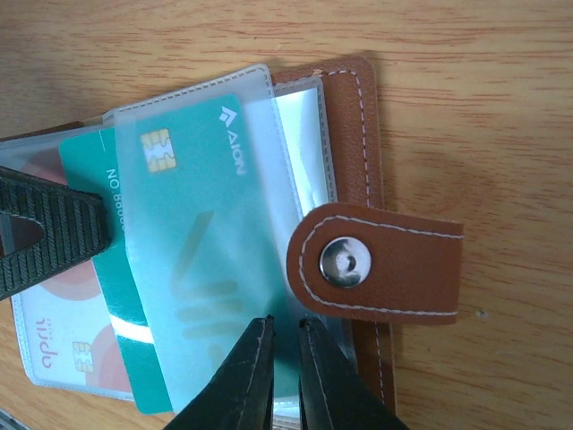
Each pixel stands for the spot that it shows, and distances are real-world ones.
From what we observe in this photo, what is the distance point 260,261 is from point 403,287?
4.2 cm

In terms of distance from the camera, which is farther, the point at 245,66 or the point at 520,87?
the point at 245,66

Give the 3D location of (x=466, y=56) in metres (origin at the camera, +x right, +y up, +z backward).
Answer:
(0.040, 0.034, -0.076)

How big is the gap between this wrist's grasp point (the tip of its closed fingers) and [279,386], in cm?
1.5

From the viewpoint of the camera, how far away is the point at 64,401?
15.1 centimetres

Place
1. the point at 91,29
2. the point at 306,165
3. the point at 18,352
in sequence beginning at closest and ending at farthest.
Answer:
the point at 306,165 < the point at 91,29 < the point at 18,352

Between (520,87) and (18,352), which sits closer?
(520,87)

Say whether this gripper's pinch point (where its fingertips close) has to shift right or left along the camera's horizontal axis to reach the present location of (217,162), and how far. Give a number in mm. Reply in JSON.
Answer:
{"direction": "left", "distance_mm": 18}

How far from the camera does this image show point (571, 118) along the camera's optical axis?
0.07 meters

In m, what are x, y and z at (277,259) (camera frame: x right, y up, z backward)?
(-0.002, -0.012, -0.092)

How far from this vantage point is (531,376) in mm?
78

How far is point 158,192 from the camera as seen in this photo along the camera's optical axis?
9.7 centimetres

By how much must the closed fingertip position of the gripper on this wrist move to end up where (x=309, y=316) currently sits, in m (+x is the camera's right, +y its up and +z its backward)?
(0.006, 0.007, 0.004)

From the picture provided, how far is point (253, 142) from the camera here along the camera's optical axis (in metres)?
0.09

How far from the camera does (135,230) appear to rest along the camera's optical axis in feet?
0.33

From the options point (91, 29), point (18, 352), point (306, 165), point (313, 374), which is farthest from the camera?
point (18, 352)

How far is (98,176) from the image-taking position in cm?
10.1

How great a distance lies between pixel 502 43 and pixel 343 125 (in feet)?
0.12

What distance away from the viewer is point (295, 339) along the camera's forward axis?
0.09 meters

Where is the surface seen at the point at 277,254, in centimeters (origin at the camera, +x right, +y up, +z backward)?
(-0.2, -1.1, -9.2)

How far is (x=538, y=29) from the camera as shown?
0.07 meters

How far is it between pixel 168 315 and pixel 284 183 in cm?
5.2

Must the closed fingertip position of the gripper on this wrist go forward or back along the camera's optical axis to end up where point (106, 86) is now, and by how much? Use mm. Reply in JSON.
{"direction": "forward", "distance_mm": 25}

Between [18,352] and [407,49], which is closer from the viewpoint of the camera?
[407,49]

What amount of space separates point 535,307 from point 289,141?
0.07 metres

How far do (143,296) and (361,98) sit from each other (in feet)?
0.27

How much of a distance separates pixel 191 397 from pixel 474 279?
0.09 m
